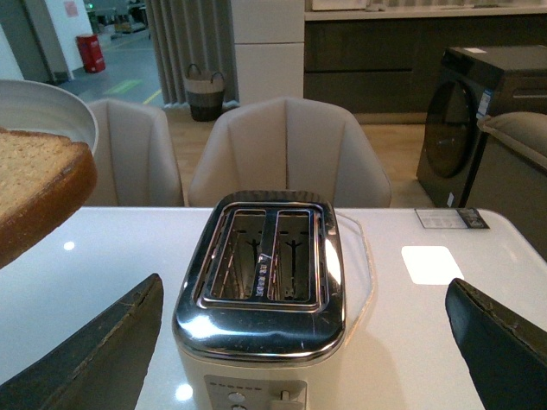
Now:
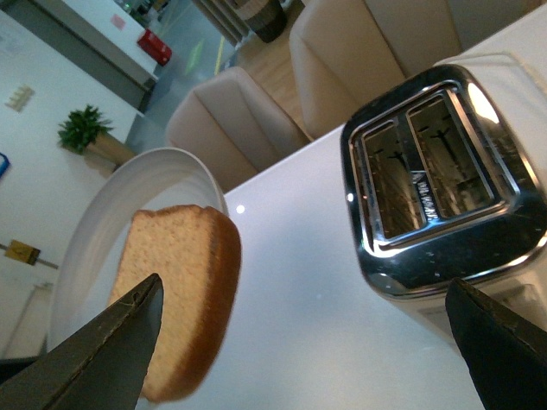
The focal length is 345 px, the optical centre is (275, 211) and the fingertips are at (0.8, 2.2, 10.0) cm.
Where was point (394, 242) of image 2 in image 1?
[217, 301]
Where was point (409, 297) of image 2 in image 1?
[204, 355]
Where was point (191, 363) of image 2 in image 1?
out of view
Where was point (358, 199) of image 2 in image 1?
[205, 255]
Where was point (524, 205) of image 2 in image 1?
[329, 312]
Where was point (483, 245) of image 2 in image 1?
[286, 331]
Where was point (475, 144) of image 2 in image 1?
[315, 258]
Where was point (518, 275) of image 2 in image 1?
[299, 368]
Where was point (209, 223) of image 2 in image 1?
[75, 153]
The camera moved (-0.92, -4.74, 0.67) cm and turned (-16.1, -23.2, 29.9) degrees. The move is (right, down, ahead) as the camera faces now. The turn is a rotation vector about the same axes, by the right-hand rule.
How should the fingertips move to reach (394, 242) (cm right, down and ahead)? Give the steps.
Same point in image 1: (217, 301)
Lens distortion: small
With the camera's turn undone = (217, 301) rotated by (16.1, 23.2, -29.9) degrees = (381, 187)
Parallax in y = 187 - 242 = -55 px
Pixels from centre = 187 - 211 = -24 px
Depth = (focal length · move down - pixels from centre · move ahead) / parallax = (345 · (-4.74) - (-24) · 0.67) / (-55) = (-1635.3 - (-16.08)) / (-55) = -1619.22 / (-55) = 29.4 cm
Right of the camera = (x - centre x) · depth / focal length = (394 - 275) · 29.4 / 345 = 10.1 cm
Down from the camera = (y - centre y) · depth / focal length = (242 - 211) · 29.4 / 345 = 2.6 cm
Offset = (right, down, depth) - fingertips = (10.1, 2.6, 29.4) - (0.8, 2.2, 10.0) = (9.3, 0.4, 19.4) cm
Would the fingertips close on that exact spot? no
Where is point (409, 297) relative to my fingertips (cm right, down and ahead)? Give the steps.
Same point in image 1: (204, 355)
Lens distortion: small
With the camera's turn undone = (204, 355) rotated by (16.1, 23.2, -29.9) degrees = (395, 236)
Parallax in y = 236 - 297 = -61 px
Pixels from centre = 236 - 211 = 25 px
Depth = (focal length · move down - pixels from centre · move ahead) / parallax = (345 · (-4.74) - 25 · 0.67) / (-61) = (-1635.3 - 16.75) / (-61) = -1652.05 / (-61) = 27.1 cm
Right of the camera = (x - centre x) · depth / focal length = (409 - 275) · 27.1 / 345 = 10.5 cm
Down from the camera = (y - centre y) · depth / focal length = (297 - 211) · 27.1 / 345 = 6.8 cm
Offset = (right, down, depth) - fingertips = (10.5, 6.8, 27.1) - (0.8, 2.2, 10.0) = (9.7, 4.6, 17.1) cm
Would the fingertips close on that exact spot? no
